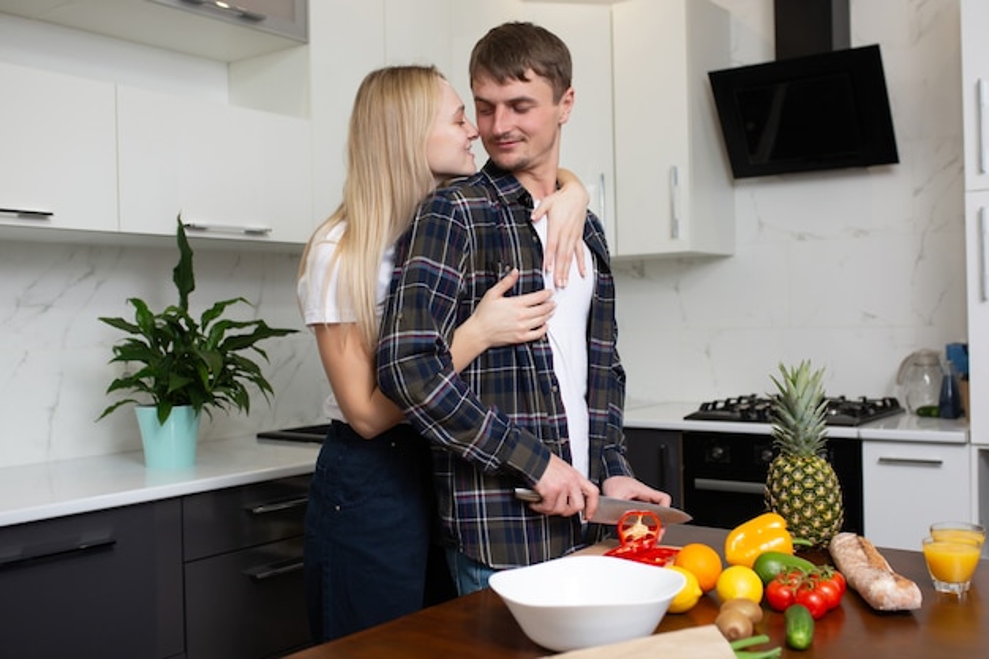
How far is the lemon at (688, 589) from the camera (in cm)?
125.5
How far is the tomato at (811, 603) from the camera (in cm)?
122.8
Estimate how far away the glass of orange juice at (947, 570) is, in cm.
133.4
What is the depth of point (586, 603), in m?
1.19
